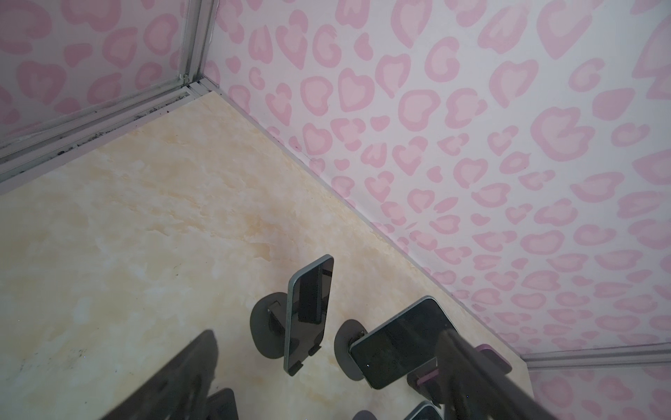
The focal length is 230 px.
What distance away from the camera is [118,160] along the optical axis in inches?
13.15

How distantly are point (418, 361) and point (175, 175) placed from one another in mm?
446

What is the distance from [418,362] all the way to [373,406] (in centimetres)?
12.2

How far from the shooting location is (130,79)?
0.42 metres

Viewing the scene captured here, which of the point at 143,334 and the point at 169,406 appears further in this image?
the point at 143,334

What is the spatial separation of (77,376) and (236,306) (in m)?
0.16

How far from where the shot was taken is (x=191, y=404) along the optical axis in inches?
3.08

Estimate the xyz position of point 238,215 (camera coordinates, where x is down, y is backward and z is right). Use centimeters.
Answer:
(0.8, -40.1, -15.0)

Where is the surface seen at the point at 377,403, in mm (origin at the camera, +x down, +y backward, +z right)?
(299, -387, 85)

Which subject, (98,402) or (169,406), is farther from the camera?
(98,402)

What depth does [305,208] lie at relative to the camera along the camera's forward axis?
49.2 cm

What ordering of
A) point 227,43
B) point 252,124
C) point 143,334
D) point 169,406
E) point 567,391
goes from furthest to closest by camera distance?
point 567,391
point 252,124
point 227,43
point 143,334
point 169,406

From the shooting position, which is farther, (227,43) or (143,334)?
(227,43)

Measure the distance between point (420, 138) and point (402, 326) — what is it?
1.057 feet

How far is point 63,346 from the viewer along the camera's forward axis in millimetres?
230

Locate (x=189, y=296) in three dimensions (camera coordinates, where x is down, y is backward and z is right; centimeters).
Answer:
(10.7, -30.8, -17.9)

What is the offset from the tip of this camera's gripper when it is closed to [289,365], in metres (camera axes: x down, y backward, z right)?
(0.133, -0.201, -0.046)

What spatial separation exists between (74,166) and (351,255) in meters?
0.45

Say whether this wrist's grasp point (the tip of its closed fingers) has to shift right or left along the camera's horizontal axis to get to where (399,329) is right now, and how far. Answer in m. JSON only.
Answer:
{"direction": "right", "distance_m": 0.105}

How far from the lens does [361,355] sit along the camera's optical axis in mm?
345

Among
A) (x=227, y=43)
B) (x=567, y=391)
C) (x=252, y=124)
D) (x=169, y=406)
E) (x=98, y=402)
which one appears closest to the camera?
(x=169, y=406)

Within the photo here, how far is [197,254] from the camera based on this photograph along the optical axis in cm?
33.6

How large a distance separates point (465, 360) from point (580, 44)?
0.47 m

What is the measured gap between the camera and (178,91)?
47.5 centimetres

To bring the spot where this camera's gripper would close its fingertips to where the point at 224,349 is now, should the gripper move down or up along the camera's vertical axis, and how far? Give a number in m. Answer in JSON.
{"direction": "down", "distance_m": 0.118}

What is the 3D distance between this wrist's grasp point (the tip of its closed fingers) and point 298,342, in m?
0.23

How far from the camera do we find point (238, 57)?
47.9 cm
